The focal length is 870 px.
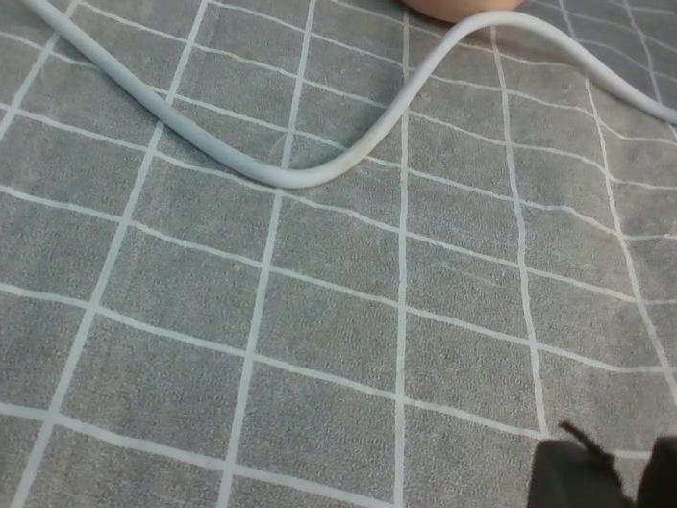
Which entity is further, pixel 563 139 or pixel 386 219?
pixel 563 139

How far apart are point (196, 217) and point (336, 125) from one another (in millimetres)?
92

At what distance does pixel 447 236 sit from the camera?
331mm

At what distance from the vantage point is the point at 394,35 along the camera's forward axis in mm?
423

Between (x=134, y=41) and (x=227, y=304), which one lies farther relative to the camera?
(x=134, y=41)

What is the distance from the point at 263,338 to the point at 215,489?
0.05 meters

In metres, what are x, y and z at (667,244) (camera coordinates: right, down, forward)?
(0.139, -0.004, 0.379)

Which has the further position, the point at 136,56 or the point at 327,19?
the point at 327,19

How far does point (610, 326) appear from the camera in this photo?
0.34 meters

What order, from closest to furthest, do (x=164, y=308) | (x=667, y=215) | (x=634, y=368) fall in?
1. (x=164, y=308)
2. (x=634, y=368)
3. (x=667, y=215)

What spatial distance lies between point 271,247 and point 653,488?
189mm

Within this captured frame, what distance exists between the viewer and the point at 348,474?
23.6 cm

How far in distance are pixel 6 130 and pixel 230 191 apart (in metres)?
0.07

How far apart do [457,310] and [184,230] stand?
0.10m

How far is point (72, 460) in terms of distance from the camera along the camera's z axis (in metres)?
0.20

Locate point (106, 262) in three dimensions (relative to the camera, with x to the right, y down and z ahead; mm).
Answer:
(-68, 2, 250)

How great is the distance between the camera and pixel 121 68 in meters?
0.31

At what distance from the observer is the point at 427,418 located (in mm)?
264

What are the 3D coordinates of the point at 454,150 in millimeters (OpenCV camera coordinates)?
(49, -44, 374)

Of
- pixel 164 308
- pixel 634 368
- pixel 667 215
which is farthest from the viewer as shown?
pixel 667 215

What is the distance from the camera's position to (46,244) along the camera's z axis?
0.803 feet

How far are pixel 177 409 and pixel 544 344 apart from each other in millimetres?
146

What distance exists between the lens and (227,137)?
0.32m
